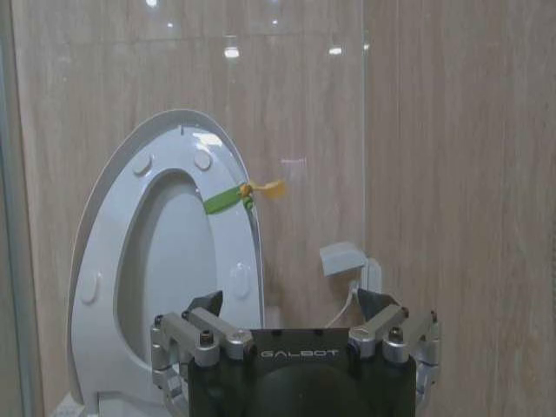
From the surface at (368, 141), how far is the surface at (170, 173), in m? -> 0.540 m
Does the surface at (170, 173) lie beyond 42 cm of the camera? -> yes
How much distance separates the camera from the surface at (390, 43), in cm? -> 64.3 cm
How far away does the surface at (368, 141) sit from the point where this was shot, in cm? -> 80.8 cm
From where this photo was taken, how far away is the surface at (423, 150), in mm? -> 498 mm
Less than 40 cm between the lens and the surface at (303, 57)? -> no
